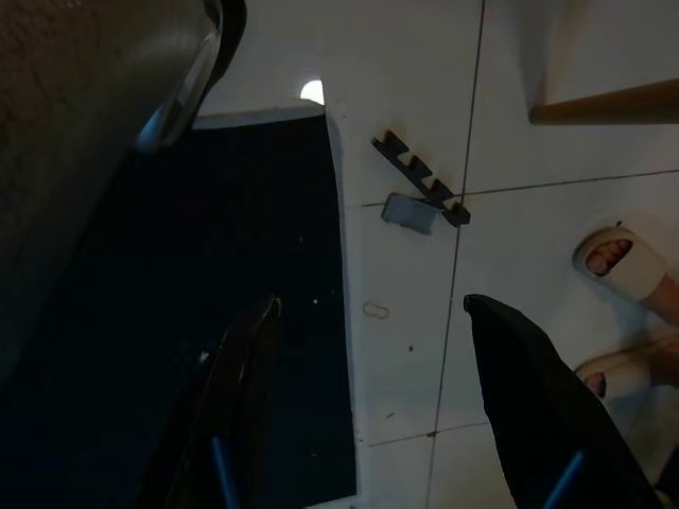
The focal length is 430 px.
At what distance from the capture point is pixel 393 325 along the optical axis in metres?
0.785

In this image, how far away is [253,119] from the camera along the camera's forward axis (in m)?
0.563

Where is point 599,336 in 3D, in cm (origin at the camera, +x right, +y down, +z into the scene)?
(56.0, 19.2, 91.9)

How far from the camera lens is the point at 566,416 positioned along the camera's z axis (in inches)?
2.83

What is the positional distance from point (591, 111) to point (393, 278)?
375 mm

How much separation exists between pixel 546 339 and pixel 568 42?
25.41 inches

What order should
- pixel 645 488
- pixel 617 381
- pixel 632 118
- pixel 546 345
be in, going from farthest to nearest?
pixel 617 381, pixel 632 118, pixel 546 345, pixel 645 488

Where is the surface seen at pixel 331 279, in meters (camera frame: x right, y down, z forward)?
(-0.014, 0.052, 0.708)

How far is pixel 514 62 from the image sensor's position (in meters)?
0.590

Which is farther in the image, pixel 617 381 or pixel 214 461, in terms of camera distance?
pixel 617 381

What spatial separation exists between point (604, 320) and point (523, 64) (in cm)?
59.1

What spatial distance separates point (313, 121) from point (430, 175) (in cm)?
19.1

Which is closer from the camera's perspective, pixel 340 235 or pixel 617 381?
pixel 340 235

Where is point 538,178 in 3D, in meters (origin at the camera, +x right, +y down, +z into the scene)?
(0.321, -0.112, 0.693)

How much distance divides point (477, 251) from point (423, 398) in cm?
35.3

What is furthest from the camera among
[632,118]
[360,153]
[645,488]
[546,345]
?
[360,153]

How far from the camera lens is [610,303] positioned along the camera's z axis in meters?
0.876

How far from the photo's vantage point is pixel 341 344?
0.783 meters

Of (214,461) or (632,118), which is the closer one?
(214,461)

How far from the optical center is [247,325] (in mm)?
93

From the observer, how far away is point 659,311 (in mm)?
836

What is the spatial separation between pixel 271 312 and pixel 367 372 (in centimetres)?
76.7

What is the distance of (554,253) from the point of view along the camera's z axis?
781mm
